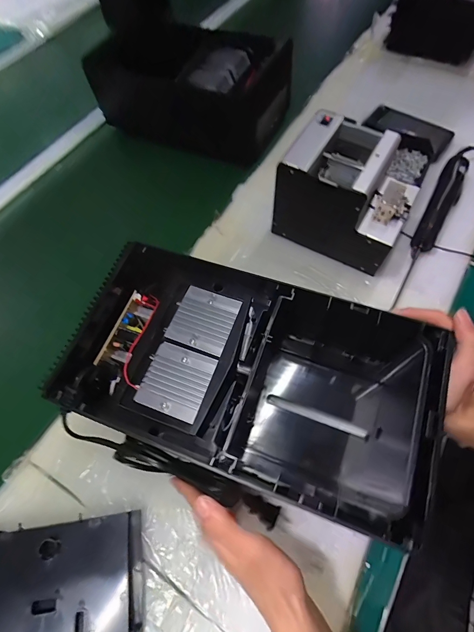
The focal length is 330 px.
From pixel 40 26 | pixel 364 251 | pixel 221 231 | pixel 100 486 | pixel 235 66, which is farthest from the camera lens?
pixel 40 26

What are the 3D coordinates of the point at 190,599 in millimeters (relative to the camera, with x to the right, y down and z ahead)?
(-49, 295, 344)

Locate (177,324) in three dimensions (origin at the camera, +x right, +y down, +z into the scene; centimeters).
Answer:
(-6.4, 0.9, 36.0)

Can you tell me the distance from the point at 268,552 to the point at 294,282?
0.359 meters

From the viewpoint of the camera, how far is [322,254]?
527mm

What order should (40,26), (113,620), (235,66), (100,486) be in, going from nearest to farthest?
(113,620)
(100,486)
(235,66)
(40,26)

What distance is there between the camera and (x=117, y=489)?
15.50 inches

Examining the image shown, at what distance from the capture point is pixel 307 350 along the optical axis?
17.53 inches

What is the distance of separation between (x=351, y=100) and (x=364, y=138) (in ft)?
1.657

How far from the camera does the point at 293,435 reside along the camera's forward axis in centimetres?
40.3

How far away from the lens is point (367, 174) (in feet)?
1.459

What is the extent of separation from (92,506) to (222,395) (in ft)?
0.722

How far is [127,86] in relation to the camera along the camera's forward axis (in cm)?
63.8

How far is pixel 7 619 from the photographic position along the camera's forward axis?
32.7 centimetres

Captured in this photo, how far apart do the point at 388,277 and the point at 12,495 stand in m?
0.574

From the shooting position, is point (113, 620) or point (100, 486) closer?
point (113, 620)

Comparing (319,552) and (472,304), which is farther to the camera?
(472,304)

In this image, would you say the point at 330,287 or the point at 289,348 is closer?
the point at 289,348

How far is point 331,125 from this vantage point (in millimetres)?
453

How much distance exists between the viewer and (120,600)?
33.7cm

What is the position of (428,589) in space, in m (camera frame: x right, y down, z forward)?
(0.198, 0.282, 0.342)

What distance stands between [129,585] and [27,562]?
0.108 metres

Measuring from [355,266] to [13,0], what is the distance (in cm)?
162.0
